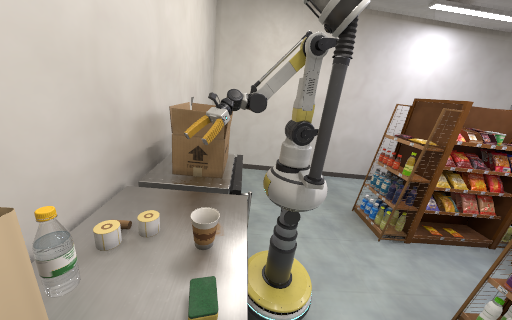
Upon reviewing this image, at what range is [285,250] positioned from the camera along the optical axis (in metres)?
1.157

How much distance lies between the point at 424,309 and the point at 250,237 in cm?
143.5

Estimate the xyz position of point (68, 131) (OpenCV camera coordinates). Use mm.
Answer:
(-586, -89, 634)

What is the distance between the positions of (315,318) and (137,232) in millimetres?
1306

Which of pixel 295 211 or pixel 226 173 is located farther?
pixel 226 173

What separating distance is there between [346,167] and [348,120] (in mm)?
885

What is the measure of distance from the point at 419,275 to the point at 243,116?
291.9 centimetres

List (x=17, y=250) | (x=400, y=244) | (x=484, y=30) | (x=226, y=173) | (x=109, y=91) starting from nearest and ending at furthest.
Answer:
(x=17, y=250), (x=109, y=91), (x=226, y=173), (x=400, y=244), (x=484, y=30)

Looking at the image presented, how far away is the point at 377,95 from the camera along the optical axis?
3415 millimetres

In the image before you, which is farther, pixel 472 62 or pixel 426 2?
pixel 472 62

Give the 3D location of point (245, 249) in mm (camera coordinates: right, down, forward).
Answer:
(-35, 299, 677)

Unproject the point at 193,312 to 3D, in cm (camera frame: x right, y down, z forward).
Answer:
(-13.6, 33.2, 44.2)

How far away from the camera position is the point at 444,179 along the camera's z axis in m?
2.100

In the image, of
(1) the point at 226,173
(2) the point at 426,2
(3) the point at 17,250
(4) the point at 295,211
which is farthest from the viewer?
(2) the point at 426,2

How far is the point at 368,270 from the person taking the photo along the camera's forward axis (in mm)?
1786

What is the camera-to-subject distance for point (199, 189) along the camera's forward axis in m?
1.042

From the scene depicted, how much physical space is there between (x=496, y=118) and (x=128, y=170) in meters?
3.336

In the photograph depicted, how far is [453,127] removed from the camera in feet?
6.042

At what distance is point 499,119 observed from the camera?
2.101 metres

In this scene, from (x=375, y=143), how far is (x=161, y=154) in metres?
3.652

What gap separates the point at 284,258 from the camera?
1166 mm

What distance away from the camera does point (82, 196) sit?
71.7cm

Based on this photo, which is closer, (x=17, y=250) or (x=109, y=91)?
(x=17, y=250)
